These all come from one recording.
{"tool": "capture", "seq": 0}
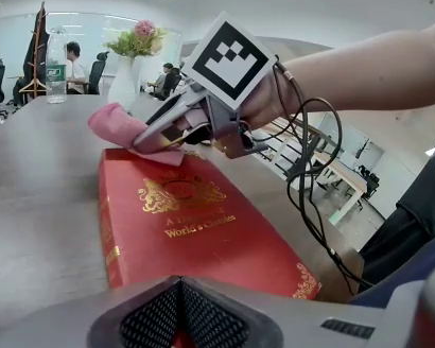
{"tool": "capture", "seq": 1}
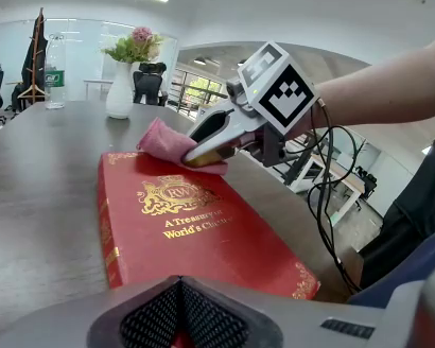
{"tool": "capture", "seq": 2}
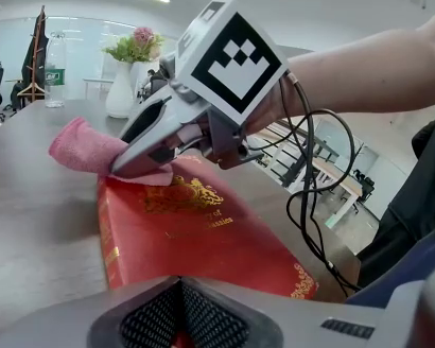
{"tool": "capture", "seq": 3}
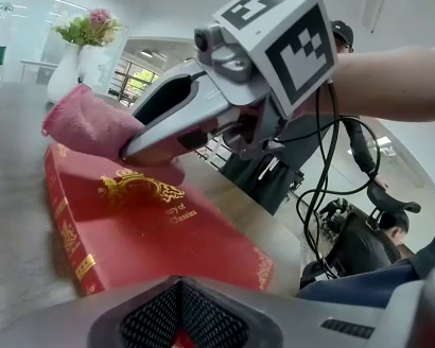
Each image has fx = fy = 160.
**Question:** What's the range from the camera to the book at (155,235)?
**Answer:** 12.5 centimetres

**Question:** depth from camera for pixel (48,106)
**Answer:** 30.6 centimetres

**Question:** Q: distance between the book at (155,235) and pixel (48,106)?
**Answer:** 55.0 centimetres

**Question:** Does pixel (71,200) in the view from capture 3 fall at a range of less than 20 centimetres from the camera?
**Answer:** yep

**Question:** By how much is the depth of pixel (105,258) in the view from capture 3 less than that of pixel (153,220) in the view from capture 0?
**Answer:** 5.4 centimetres

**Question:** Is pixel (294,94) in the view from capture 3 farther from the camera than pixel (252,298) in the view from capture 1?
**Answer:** yep

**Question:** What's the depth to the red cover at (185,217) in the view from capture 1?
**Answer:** 15.8 centimetres

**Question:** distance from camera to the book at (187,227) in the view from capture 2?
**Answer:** 14.7 centimetres

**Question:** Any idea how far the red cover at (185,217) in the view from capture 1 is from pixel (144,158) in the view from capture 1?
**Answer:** 12.1 centimetres

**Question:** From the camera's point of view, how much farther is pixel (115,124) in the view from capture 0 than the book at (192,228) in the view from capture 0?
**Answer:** 3.5 centimetres

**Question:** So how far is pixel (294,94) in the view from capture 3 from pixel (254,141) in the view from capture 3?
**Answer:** 5.2 centimetres

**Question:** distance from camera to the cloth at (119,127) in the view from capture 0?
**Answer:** 18.2 centimetres

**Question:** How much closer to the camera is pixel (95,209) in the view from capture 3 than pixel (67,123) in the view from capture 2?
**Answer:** 24.3 centimetres

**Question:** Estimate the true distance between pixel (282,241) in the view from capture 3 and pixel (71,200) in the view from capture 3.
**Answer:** 44.6 centimetres

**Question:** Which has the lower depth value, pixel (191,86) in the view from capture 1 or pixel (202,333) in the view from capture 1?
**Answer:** pixel (202,333) in the view from capture 1

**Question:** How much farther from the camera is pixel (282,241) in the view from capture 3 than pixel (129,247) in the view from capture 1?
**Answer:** 29.1 centimetres

